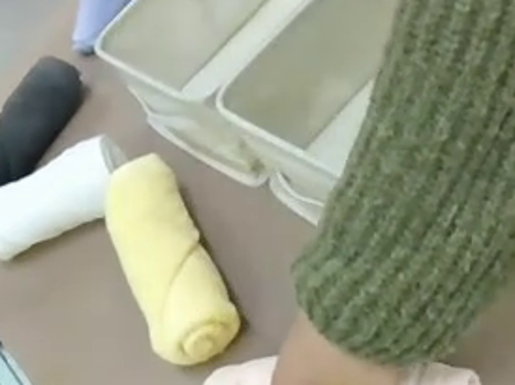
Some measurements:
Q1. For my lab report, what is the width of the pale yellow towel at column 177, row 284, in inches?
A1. Approximately 3.1 inches

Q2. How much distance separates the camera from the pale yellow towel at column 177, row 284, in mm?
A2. Approximately 616 millimetres

